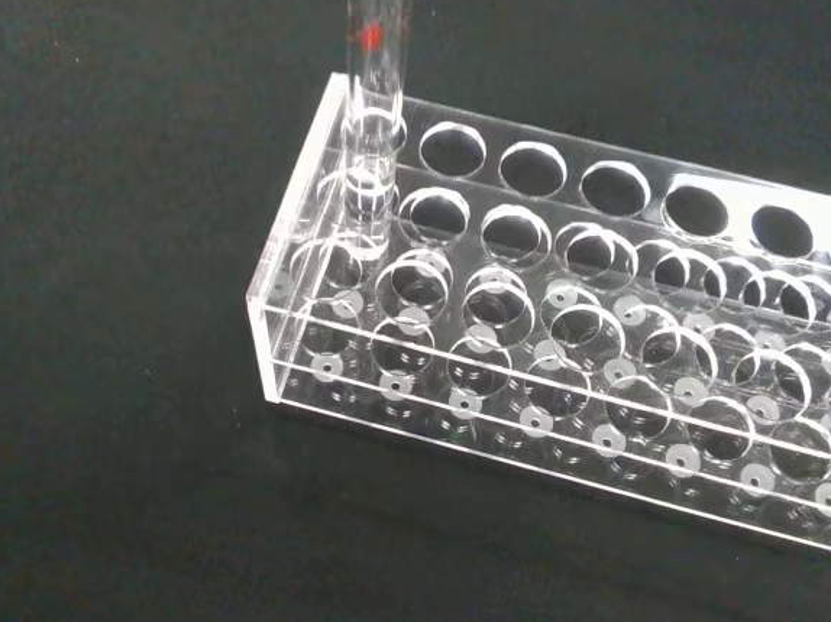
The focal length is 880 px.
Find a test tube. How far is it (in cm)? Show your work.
Position in the image: (385, 135)
Endpoints: (348, 92), (401, 95)
Apparent size = √((401 - 348)² + (95 - 92)²) = 53 px
True size ≈ 1.6 cm
Depth = focal length × true size / apparent size = 880 × 1.6 / 53 = 26.6 cm
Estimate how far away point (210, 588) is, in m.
0.27
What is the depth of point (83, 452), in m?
0.29
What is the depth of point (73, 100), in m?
0.35
